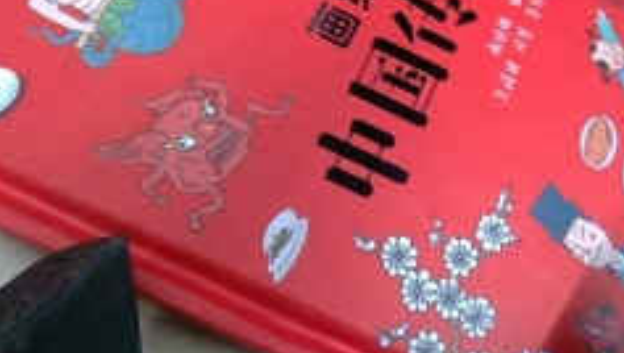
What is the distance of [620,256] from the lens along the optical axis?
10.7 cm

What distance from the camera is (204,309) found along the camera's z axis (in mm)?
96

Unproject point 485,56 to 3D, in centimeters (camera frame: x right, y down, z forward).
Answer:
(3.7, -2.6, 12.1)

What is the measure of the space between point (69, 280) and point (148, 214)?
0.031 metres

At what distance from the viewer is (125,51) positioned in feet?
0.366

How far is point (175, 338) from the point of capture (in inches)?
4.00

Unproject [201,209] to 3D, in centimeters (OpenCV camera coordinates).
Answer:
(-1.9, 0.6, 10.1)

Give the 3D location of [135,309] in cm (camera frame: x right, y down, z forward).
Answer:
(-2.5, 1.9, 8.2)

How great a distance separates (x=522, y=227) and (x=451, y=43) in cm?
4.2

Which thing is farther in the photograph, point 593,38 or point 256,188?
point 593,38

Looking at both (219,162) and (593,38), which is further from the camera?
(593,38)

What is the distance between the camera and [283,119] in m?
0.110

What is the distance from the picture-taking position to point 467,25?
12.4cm

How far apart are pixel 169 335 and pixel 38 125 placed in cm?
4.3

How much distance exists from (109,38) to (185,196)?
3.5 centimetres

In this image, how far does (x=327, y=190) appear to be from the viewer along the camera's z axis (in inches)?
4.15

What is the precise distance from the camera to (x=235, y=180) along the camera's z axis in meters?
0.104

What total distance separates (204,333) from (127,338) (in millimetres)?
24

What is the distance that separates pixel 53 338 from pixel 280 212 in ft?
0.151

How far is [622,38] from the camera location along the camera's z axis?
129 millimetres
